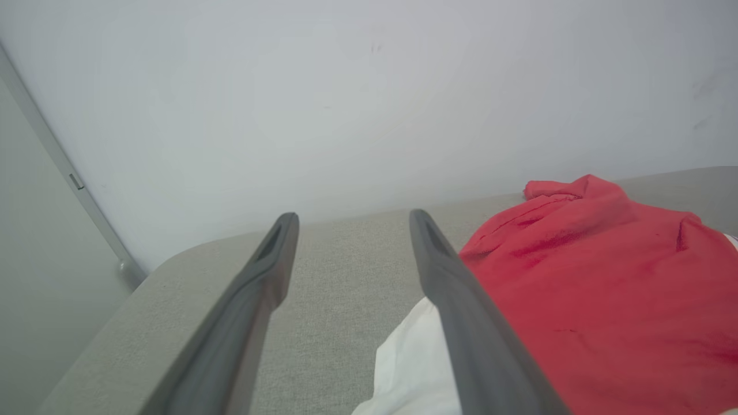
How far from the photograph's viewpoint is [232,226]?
0.652m

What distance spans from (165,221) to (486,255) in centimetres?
67.6

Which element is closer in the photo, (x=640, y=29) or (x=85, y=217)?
(x=640, y=29)

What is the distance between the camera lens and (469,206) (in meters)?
0.455

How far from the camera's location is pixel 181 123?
53.9cm

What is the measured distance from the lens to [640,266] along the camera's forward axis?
265mm

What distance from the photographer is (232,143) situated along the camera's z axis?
0.564 m

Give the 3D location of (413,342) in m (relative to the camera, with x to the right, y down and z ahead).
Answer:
(0.037, 0.116, 0.226)

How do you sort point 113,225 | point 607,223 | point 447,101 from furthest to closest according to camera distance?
point 113,225
point 447,101
point 607,223

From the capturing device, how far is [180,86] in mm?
509

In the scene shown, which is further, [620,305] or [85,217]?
[85,217]

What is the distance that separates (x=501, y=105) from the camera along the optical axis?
1.849 feet

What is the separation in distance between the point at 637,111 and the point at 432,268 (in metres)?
0.790

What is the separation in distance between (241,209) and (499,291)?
552 mm

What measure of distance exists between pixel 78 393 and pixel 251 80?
0.490m

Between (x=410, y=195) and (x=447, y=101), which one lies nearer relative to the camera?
(x=447, y=101)

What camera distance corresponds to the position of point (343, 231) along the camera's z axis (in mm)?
437

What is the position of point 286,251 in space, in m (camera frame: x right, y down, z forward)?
(-0.025, 0.016, 0.088)

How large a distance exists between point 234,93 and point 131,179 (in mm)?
302

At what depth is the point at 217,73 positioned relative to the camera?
50.5 cm

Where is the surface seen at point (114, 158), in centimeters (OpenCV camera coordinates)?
(-51.8, -8.5, 56.0)

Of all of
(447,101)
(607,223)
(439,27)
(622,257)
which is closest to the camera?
(622,257)

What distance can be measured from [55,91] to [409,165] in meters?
0.695
